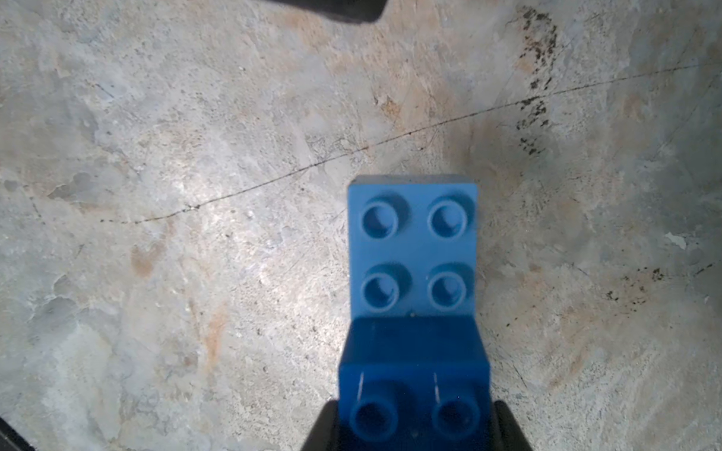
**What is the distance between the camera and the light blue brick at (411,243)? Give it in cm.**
9 centimeters

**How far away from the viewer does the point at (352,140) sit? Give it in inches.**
7 inches

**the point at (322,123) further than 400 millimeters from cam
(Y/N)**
N

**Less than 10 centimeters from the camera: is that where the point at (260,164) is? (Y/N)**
N

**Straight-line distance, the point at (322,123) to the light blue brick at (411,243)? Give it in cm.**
9 centimeters

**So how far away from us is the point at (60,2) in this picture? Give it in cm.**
17 centimeters

